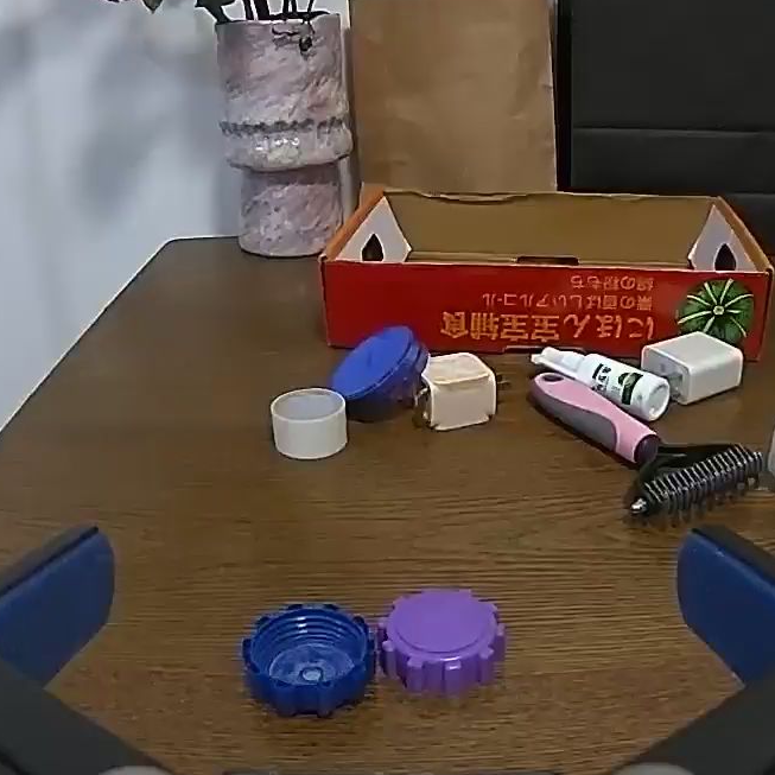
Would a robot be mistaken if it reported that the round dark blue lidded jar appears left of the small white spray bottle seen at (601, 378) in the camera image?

No.

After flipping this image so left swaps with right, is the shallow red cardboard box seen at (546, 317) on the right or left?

Left.

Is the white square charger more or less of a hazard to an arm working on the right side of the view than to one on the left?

More.

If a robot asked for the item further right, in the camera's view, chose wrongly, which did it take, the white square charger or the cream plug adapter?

The cream plug adapter.

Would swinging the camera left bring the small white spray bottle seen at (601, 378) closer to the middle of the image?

No.

